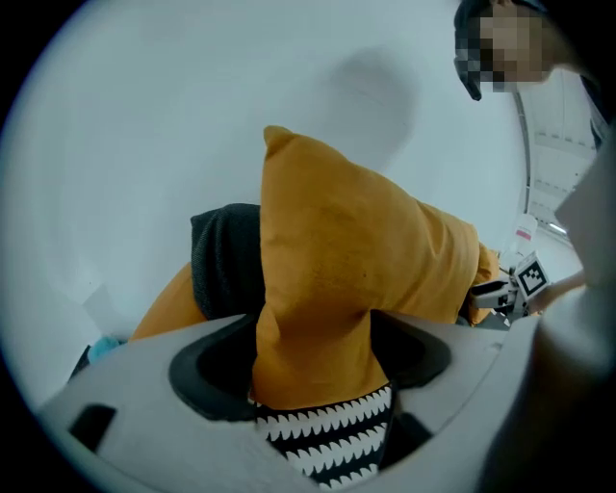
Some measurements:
- Could you estimate how far the spot at <208, 131> is from the camera? Round it. Tell me briefly.
- 7 in from the camera.
- Identify the one closer to the camera: the spot at <413, 131> or the spot at <210, 245>. Tell me briefly.
- Closer: the spot at <210, 245>
- Estimate how far from the lens the spot at <204, 239> is. Round it. Tell me briefly.
- The spot at <204, 239> sits about 7 in away.
- Let me know the depth of the spot at <409, 135>. Round it. Tell me briefly.
- It's roughly 10 in from the lens.
